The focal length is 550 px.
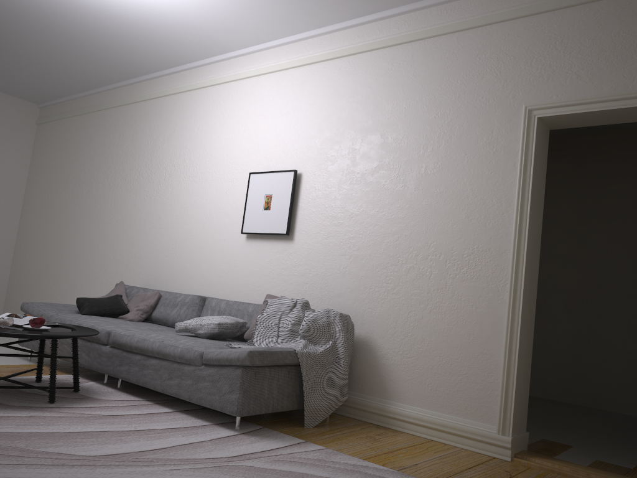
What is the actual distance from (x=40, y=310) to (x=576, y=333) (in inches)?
222

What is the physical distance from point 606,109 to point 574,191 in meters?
3.54

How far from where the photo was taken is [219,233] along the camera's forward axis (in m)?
5.33

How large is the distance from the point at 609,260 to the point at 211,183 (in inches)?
178

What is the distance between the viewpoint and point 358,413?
4.04 m

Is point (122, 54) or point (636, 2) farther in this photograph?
point (122, 54)

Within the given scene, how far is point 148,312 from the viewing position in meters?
5.05

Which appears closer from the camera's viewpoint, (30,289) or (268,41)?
(268,41)

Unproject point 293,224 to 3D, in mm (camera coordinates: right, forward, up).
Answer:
(-408, 4762, 126)

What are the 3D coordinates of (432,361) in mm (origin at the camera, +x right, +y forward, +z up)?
(628, 3780, -834)

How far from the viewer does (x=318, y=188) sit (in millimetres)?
4653

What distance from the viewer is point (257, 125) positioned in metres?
5.24

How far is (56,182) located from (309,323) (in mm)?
5372

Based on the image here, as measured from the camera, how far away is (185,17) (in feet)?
16.3

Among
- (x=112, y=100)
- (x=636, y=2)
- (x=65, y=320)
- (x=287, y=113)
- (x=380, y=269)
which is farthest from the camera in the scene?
(x=112, y=100)

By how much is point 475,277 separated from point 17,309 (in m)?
6.73

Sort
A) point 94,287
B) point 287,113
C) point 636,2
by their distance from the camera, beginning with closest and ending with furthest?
1. point 636,2
2. point 287,113
3. point 94,287

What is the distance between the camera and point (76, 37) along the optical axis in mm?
5659

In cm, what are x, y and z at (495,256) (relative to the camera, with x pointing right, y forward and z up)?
(102, 363, -11)

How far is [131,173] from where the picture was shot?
644cm

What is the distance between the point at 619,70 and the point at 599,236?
138 inches

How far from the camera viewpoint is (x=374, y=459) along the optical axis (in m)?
3.06

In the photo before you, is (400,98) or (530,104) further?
(400,98)
